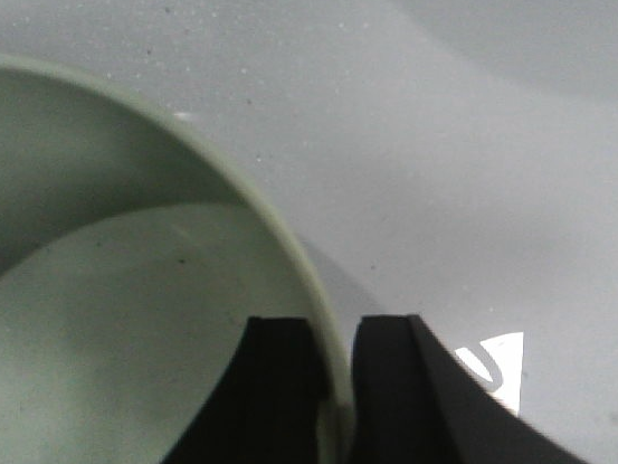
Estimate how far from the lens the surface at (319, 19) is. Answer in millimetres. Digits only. 147
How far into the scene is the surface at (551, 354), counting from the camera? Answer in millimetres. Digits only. 153
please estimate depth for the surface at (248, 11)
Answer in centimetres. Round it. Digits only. 15
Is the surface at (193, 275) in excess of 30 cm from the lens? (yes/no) no
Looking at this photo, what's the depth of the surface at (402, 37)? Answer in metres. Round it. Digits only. 0.15
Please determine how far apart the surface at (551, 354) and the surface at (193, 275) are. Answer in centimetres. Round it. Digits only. 10
